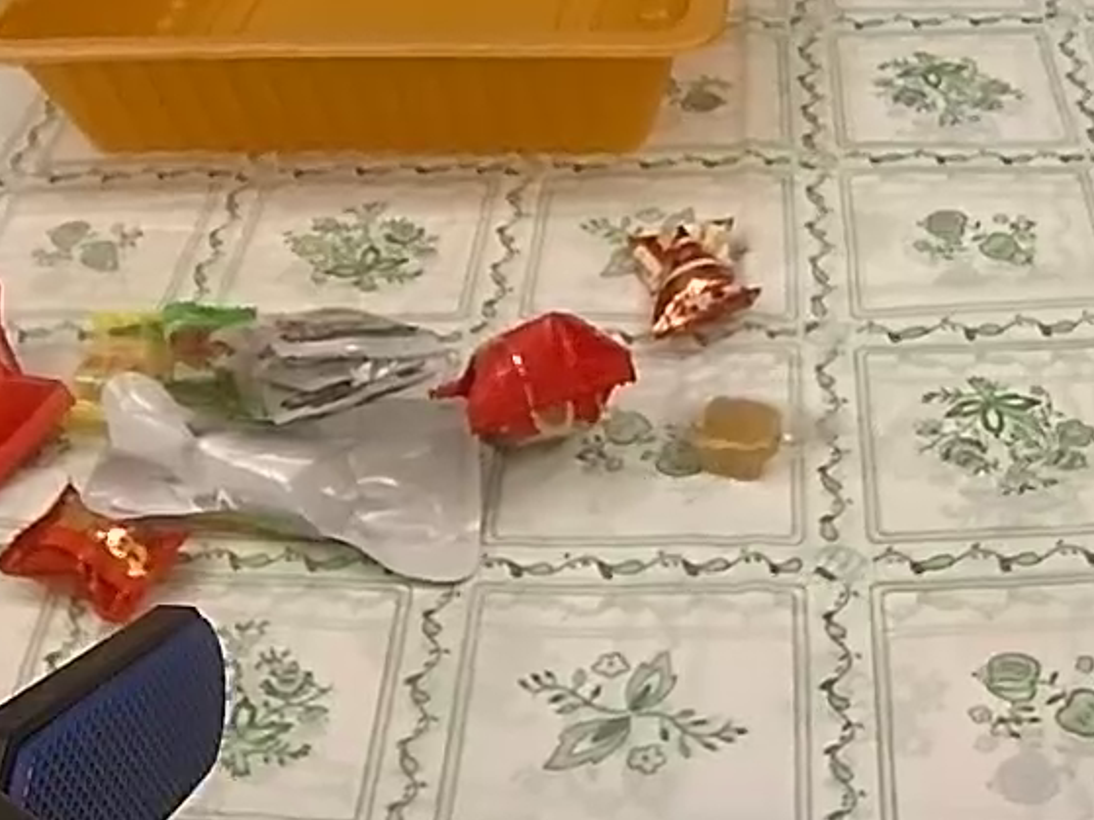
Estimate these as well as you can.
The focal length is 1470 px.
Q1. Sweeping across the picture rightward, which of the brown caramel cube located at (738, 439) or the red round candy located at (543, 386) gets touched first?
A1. The red round candy.

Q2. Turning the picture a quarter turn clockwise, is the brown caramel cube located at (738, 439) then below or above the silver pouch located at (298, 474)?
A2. Below.

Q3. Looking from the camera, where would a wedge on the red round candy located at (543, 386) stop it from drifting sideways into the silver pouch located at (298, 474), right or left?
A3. Left.

